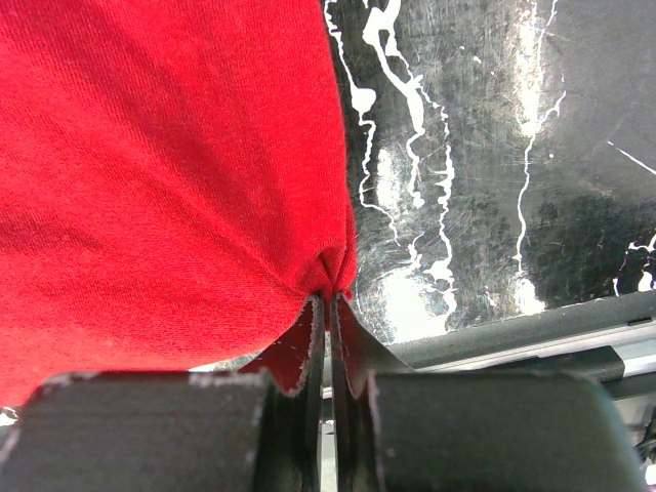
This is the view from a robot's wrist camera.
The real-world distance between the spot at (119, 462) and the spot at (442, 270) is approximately 0.134 m.
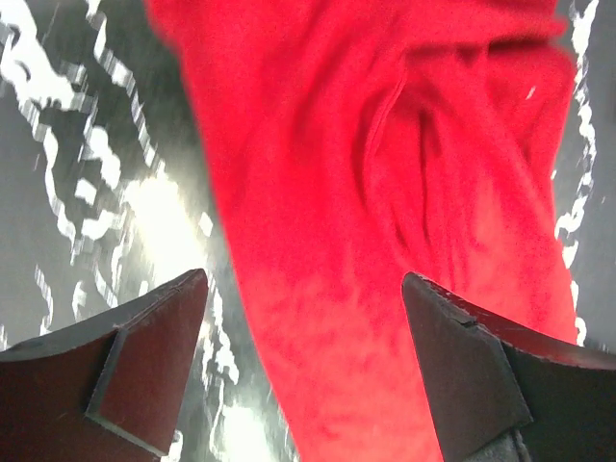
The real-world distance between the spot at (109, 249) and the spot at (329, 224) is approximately 0.135 m.
